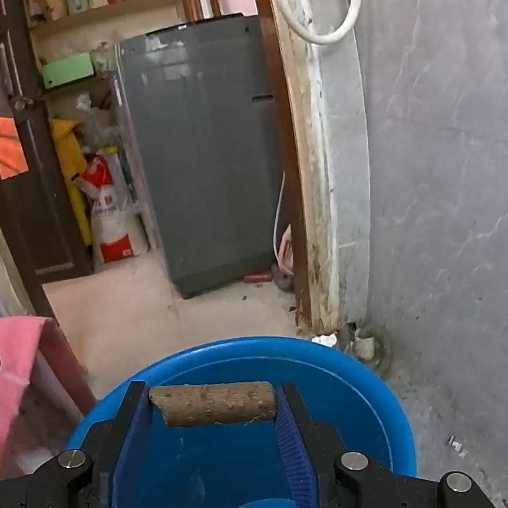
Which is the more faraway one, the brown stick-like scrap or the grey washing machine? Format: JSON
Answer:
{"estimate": "grey washing machine"}
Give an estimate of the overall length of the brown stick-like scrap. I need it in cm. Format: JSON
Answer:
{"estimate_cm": 3.7}
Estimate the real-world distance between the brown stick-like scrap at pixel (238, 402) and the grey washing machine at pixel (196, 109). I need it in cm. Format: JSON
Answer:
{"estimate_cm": 94.2}
